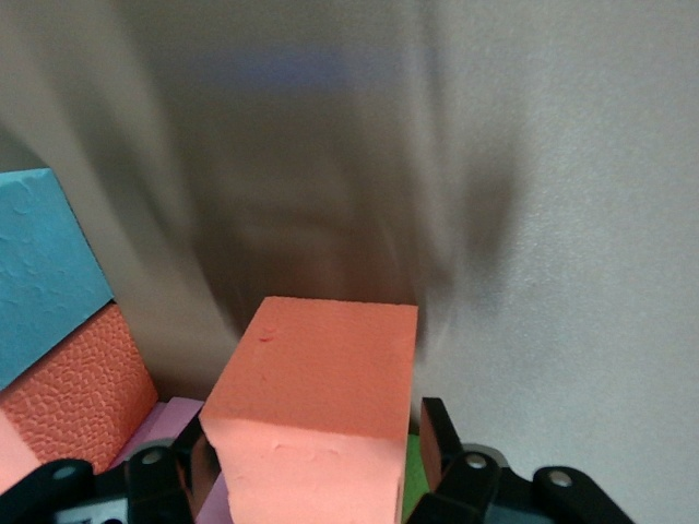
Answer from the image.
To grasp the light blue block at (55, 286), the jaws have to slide left.
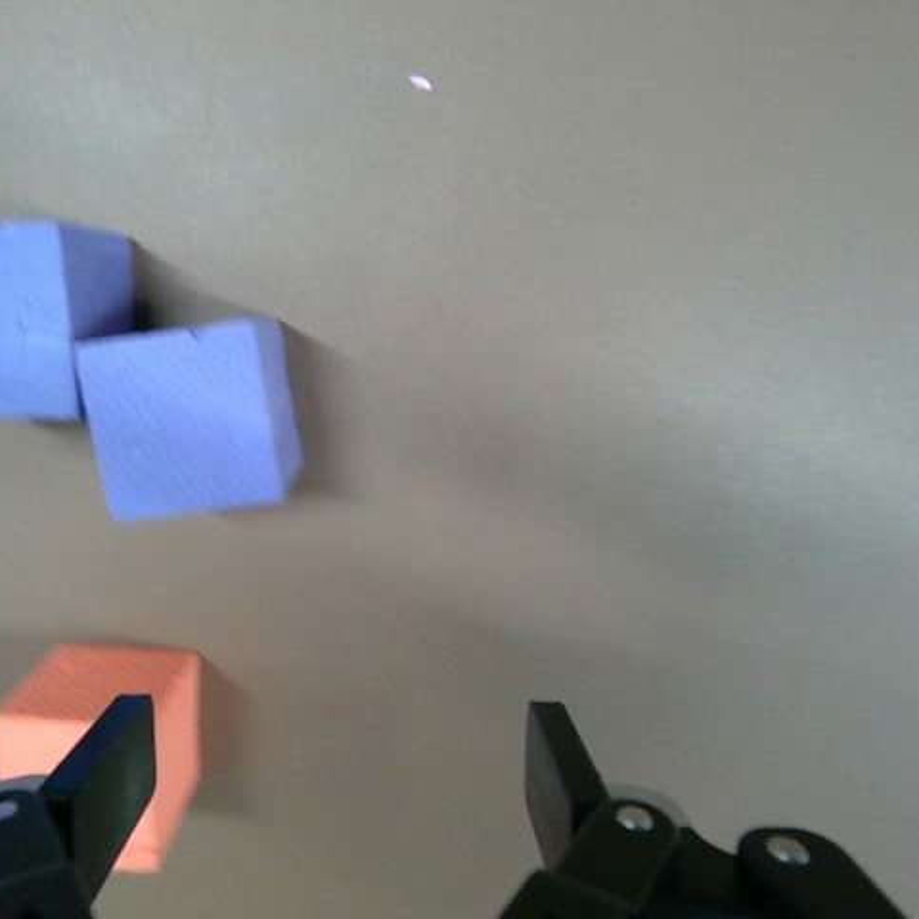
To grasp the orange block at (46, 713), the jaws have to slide left.
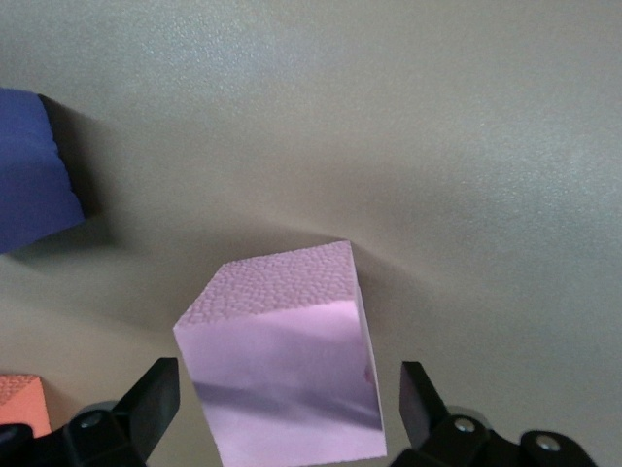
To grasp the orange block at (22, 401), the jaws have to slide left.
